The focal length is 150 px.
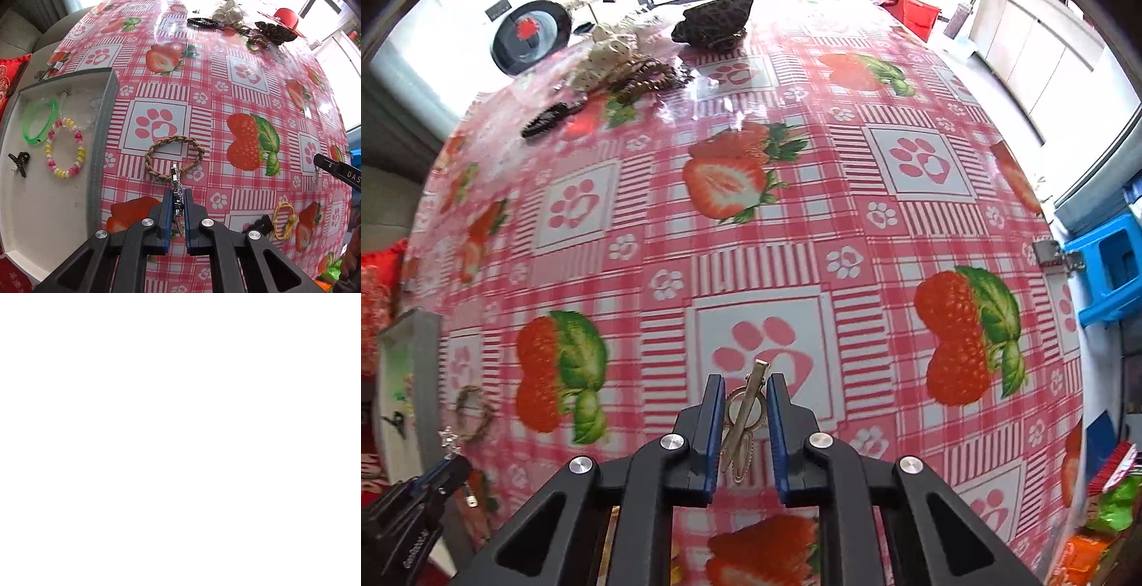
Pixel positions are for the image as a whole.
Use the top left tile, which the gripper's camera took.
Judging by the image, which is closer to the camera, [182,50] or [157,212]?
[157,212]

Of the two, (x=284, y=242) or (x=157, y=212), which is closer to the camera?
(x=157, y=212)

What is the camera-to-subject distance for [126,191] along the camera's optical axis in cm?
14.6

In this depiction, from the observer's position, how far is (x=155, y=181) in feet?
0.499

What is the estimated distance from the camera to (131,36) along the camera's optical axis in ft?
0.709

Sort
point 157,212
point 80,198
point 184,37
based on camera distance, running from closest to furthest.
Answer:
point 157,212 < point 80,198 < point 184,37

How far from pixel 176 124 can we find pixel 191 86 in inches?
2.41

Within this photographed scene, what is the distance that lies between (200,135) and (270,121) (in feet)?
0.363

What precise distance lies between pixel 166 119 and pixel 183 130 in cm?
2.3

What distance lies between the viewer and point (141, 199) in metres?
0.146

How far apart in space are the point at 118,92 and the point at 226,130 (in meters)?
0.148

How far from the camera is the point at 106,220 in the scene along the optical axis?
5.31 inches

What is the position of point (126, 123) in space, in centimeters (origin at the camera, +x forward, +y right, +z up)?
(16.7, -6.4, 2.8)

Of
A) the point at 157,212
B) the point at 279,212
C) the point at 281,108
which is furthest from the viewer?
the point at 281,108

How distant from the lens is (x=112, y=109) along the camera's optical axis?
16.6 cm

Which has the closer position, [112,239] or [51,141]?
[112,239]

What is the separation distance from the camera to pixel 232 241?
0.198 ft

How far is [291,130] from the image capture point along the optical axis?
7.51 inches

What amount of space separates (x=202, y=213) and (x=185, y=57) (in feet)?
0.711

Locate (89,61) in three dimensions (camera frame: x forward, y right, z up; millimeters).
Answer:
(194, -157, 152)

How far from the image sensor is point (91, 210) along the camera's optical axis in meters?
0.113

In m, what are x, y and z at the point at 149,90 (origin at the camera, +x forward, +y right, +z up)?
(0.183, -0.040, 0.074)

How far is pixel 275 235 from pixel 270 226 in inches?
0.84
